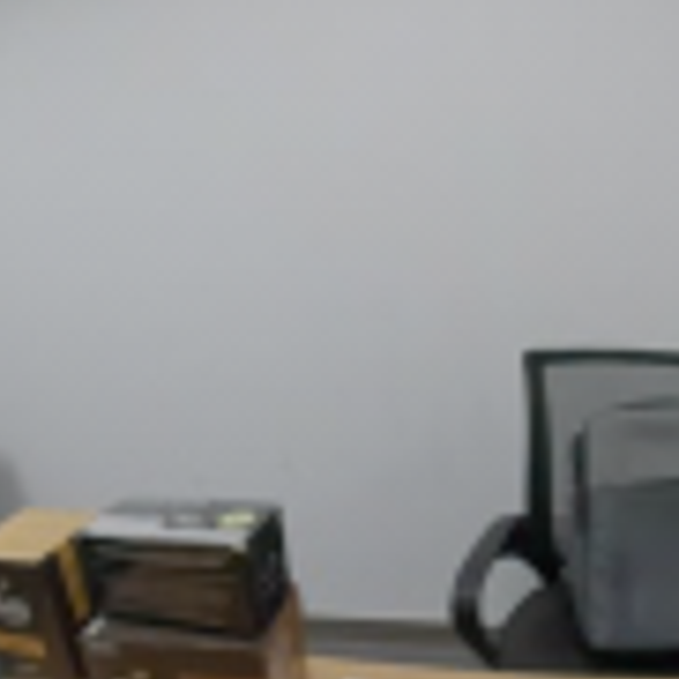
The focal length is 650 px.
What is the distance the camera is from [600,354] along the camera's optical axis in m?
1.158

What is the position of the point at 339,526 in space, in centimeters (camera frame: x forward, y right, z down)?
(173.8, 0.0, 50.6)

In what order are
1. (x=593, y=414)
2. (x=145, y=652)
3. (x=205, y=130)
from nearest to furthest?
(x=145, y=652) < (x=593, y=414) < (x=205, y=130)

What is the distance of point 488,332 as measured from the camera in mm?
1564

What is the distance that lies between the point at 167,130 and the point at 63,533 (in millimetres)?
1432

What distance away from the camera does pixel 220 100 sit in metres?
1.641

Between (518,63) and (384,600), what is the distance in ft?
4.857

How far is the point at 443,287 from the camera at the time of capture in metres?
1.575

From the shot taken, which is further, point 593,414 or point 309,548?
point 309,548

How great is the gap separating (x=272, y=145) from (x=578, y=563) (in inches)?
48.00

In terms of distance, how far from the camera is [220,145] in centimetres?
166.2

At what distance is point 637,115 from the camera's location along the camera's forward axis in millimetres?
1385

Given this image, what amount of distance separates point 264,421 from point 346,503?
31.4 centimetres

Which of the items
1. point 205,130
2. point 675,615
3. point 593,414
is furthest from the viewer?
point 205,130

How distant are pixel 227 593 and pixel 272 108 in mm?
1442

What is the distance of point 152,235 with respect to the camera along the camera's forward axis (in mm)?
1748

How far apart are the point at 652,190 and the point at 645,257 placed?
16.8cm

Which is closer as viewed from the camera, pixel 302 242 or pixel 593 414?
pixel 593 414

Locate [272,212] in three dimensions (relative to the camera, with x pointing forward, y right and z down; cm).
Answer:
(165.6, -16.8, -33.2)

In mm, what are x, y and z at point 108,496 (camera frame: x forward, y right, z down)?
(1919, -729, 464)

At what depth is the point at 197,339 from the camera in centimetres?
175.8

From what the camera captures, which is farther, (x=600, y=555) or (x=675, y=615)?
(x=600, y=555)

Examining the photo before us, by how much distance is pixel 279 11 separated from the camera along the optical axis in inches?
61.46
